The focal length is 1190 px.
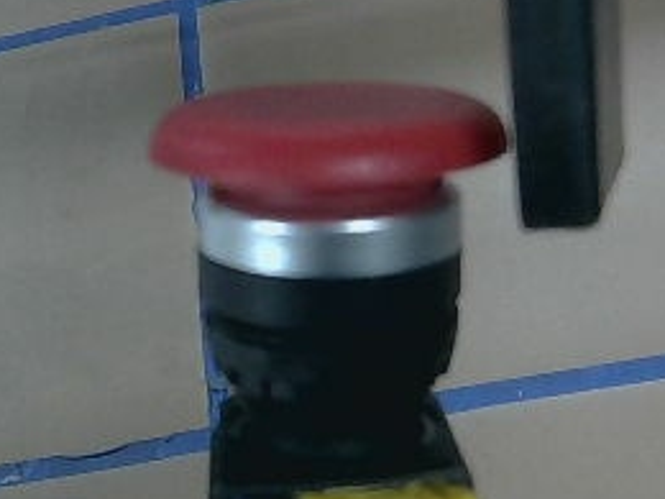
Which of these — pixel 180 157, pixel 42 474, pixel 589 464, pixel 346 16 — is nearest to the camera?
pixel 180 157

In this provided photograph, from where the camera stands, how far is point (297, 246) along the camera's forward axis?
0.119 metres

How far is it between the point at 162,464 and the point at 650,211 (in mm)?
230

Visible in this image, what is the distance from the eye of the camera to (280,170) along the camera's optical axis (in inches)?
4.58

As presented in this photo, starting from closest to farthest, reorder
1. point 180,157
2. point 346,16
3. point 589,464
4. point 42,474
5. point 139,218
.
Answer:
1. point 180,157
2. point 589,464
3. point 42,474
4. point 139,218
5. point 346,16

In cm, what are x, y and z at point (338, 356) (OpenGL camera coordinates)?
(0.1, -1.1, -12.4)

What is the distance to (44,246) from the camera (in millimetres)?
549

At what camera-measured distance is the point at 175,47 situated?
23.34 inches

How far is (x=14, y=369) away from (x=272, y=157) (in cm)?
43.0

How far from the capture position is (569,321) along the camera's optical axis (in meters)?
0.493

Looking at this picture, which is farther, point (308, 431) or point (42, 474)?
point (42, 474)

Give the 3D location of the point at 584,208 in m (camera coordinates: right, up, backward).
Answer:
(0.026, 0.004, -0.123)

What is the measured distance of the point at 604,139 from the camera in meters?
0.127

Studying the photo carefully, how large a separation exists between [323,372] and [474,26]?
0.466 metres

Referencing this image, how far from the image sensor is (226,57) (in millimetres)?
585

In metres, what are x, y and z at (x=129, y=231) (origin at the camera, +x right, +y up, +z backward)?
(-0.094, 0.008, -0.545)

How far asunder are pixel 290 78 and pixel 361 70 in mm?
35

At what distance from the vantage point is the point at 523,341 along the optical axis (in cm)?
49.2

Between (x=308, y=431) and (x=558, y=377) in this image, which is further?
(x=558, y=377)

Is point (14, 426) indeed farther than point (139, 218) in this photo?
No

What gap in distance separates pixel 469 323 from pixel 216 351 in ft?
1.230

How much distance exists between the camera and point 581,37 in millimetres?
116
